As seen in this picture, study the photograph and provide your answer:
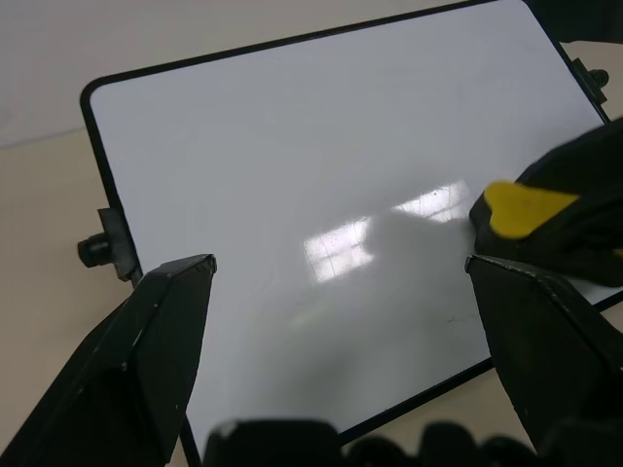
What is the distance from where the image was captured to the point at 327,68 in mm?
210

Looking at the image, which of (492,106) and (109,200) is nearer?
(109,200)

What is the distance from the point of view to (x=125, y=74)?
194 millimetres

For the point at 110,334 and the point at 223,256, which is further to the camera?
the point at 223,256

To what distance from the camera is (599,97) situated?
0.746 feet

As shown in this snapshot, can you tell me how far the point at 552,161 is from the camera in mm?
160

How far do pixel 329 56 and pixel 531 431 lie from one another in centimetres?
19.9

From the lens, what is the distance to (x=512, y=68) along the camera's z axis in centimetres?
22.4

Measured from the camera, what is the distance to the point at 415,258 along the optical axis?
0.600ft

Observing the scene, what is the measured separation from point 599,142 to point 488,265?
100mm

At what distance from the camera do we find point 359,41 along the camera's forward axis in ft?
0.72

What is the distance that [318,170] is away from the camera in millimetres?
191

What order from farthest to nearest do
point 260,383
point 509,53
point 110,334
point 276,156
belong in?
1. point 509,53
2. point 276,156
3. point 260,383
4. point 110,334

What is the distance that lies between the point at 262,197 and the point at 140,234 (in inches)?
2.27

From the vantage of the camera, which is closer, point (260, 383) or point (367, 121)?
point (260, 383)

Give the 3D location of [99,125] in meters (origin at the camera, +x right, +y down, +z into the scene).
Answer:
(-0.104, -0.054, 0.184)

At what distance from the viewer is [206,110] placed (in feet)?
0.64

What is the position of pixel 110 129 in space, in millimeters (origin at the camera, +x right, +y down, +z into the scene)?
(-98, -52, 184)

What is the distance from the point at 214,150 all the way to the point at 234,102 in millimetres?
29

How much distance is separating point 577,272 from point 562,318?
0.11 m

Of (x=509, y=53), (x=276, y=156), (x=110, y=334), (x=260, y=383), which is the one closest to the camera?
(x=110, y=334)

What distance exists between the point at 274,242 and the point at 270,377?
59 millimetres

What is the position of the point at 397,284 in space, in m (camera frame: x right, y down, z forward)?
(0.039, 0.022, 0.178)
